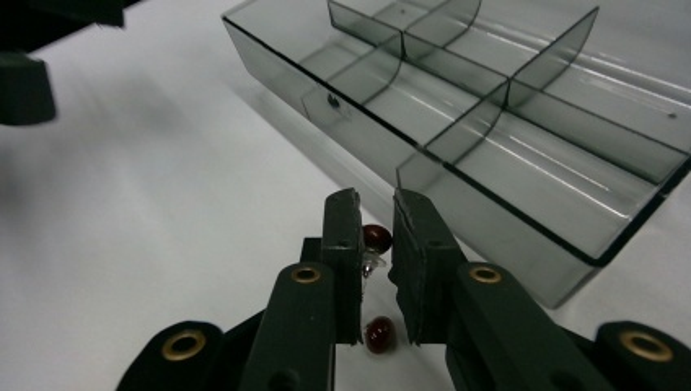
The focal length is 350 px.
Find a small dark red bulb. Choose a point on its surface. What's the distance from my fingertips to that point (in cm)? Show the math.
Where the fingertips would meet: pixel (372, 222), depth ≈ 11.2 cm
Small dark red bulb: pixel (380, 331), depth ≈ 10.6 cm
Ahead = object depth - fingertip depth = 10.6 - 11.2 = -0.6 cm
Right of the fingertips ≈ 0.2 cm
Down from the fingertips ≈ 3.2 cm
Distance = √(ahead² + right² + down²) = √((-0.6)² + 0.2² + 3.2²) = 3.3 cm
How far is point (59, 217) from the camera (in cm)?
17.7
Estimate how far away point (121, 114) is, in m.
0.221
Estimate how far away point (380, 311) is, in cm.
11.9
